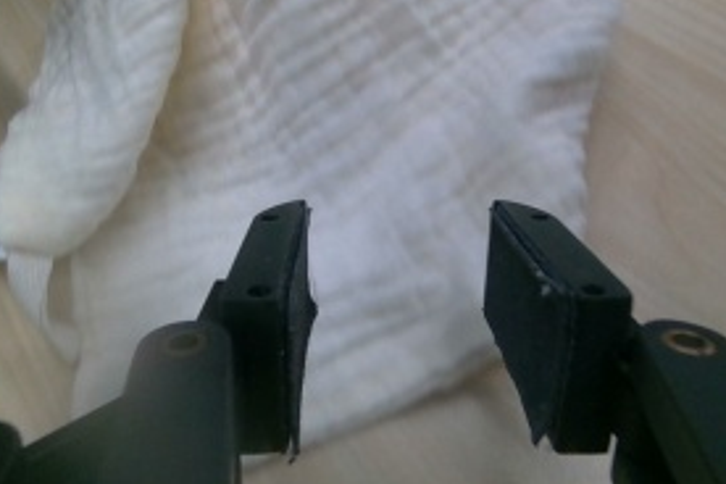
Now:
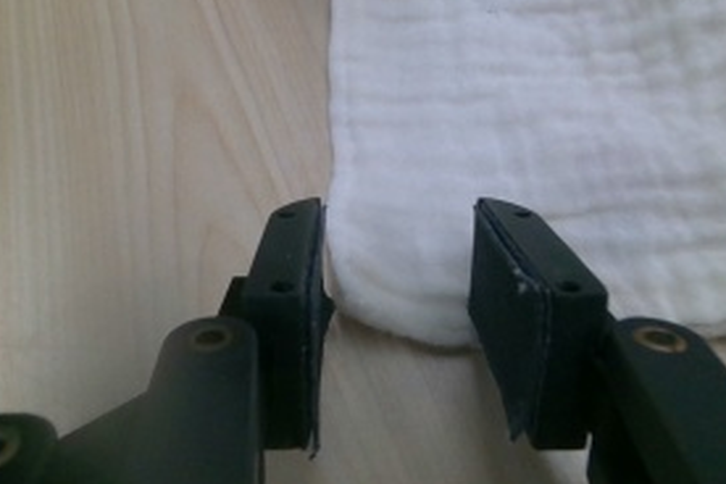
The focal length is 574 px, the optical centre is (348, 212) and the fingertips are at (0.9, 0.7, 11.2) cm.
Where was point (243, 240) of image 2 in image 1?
[2, 404]
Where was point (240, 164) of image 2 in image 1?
out of view
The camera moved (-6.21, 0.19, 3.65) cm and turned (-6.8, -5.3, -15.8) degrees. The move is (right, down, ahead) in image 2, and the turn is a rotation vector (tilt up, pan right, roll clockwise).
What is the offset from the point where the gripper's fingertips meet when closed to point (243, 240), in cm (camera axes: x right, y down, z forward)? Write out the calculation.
Match in image 1: (2, 404)
Lens distortion: small
With the camera's turn undone = (2, 404) rotated by (6.8, 5.3, 15.8) degrees = (50, 238)
Shift in x = 50 - 243 = -193 px
Pixels from centre = 50 - 348 = -298 px
Depth = (focal length * move right - pixels from centre * move ahead) / shift = (574 * (-6.21) - (-298) * 3.65) / (-193) = (-3564.54 - (-1087.7)) / (-193) = -2476.84 / (-193) = 12.8 cm
Right of the camera = (x - centre x) * depth / focal length = (243 - 348) * 12.8 / 574 = -2.3 cm
Down from the camera = (y - centre y) * depth / focal length = (240 - 212) * 12.8 / 574 = 0.6 cm
Offset = (right, down, depth) - fingertips = (-2.3, 0.6, 12.8) - (0.9, 0.7, 11.2) = (-3.2, -0.1, 1.6) cm
If I closed now, would that point be between the fingertips? no
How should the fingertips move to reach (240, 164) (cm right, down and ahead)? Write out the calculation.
Match in image 1: out of view, so can't triangulate
Estimated depth ~ 13.5 cm
Right of the camera = (x - centre x) * depth / focal length = (240 - 348) * 13.5 / 574 = -2.5 cm
Down from the camera = (y - centre y) * depth / focal length = (164 - 212) * 13.5 / 574 = -1.1 cm
Offset = (right, down, depth) - fingertips = (-2.5, -1.1, 13.5) - (0.9, 0.7, 11.2) = (-3.4, -1.8, 2.3) cm
If I closed now, would that point be between the fingertips? no
